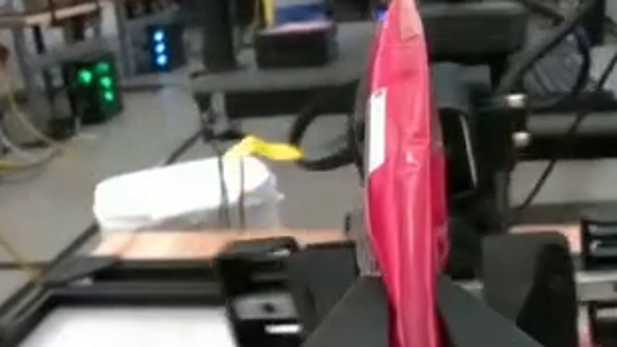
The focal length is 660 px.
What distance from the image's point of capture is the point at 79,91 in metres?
5.053

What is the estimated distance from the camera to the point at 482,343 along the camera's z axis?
7.7 centimetres

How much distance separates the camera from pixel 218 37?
3.345 feet

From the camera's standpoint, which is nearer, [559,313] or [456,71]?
[559,313]

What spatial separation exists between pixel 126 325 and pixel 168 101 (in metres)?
4.986

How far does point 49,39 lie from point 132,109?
2.592 ft

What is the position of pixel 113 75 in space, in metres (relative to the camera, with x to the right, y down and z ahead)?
(-1.506, -0.755, 5.206)

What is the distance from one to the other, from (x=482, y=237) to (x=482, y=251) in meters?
0.027

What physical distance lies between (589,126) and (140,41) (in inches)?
203.17

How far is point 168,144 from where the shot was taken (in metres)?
4.322

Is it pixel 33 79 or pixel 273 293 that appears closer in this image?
pixel 273 293

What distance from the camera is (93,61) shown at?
16.648ft

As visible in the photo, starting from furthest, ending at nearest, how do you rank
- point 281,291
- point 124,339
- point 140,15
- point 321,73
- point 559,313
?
point 140,15 → point 321,73 → point 124,339 → point 281,291 → point 559,313

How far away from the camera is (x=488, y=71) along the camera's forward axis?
0.292 meters

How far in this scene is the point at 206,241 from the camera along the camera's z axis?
29.37 inches

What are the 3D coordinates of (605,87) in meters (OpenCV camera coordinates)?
(0.469, -0.135, 1.009)

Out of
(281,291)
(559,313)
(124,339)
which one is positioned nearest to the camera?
(559,313)

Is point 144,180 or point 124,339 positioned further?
point 144,180

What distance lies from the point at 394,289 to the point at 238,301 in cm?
19.2

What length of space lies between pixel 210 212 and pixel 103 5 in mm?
4383

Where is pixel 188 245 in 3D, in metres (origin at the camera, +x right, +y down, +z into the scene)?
(-0.132, 0.080, 0.733)

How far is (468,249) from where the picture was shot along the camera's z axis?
0.831ft

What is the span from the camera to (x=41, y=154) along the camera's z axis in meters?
4.345
